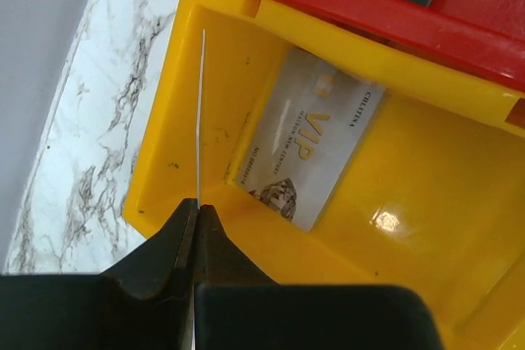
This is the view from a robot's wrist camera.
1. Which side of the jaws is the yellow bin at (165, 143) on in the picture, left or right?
left
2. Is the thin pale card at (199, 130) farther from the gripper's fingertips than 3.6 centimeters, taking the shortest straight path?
yes
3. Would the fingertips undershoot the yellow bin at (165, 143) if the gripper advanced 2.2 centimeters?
yes
